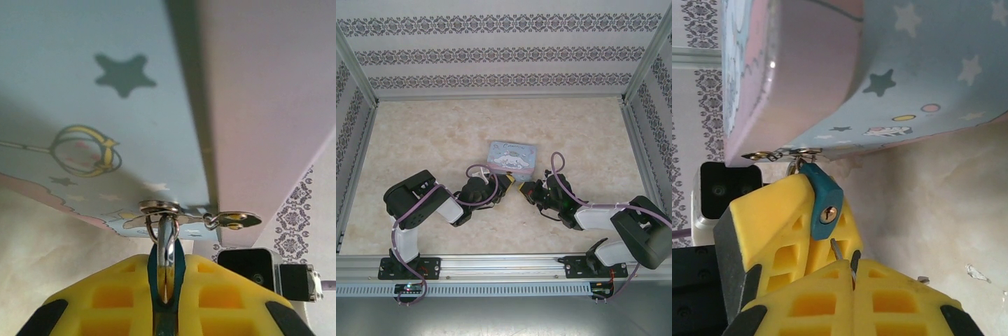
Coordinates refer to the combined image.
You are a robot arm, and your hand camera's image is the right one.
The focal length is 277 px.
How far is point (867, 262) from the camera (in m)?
0.087
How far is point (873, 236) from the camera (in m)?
0.202
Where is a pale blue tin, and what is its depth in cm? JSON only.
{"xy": [944, 77], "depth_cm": 6.2}
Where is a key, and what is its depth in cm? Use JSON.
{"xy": [836, 248], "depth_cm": 12.3}
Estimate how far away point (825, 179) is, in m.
0.112
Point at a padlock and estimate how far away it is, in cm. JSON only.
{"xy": [820, 197], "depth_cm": 10.8}
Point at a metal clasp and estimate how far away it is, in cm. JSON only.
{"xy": [784, 154], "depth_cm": 12.4}
